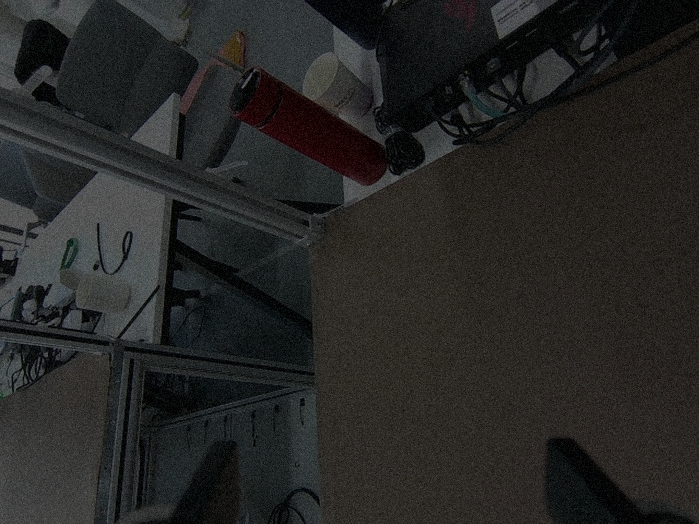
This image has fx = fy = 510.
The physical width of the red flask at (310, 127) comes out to 0.068m.
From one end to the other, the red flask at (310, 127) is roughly 0.237m.
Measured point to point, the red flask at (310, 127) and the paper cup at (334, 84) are 0.124m apart.
